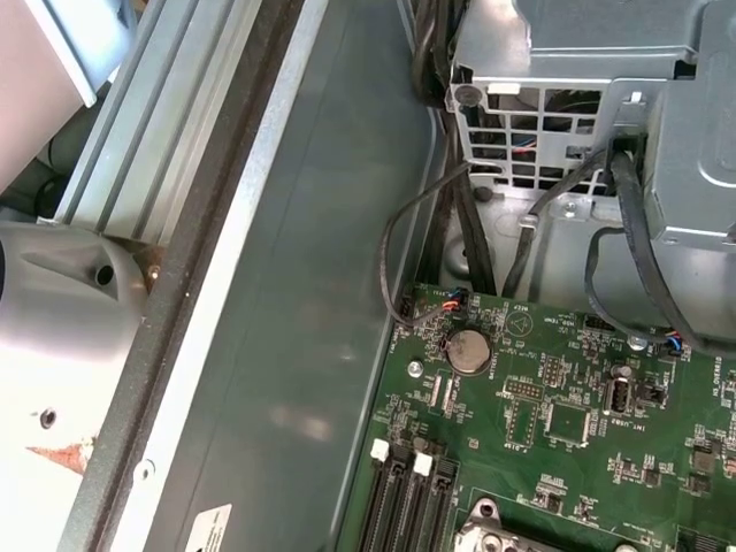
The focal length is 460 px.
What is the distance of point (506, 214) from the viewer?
0.206 m

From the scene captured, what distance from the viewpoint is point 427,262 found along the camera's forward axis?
208 millimetres

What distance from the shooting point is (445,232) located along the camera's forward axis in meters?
0.209

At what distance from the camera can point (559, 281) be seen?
201 mm

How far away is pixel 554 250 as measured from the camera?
7.97 inches

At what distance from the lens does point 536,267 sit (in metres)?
0.203

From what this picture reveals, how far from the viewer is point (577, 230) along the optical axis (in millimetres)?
201

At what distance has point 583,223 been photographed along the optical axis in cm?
20.1
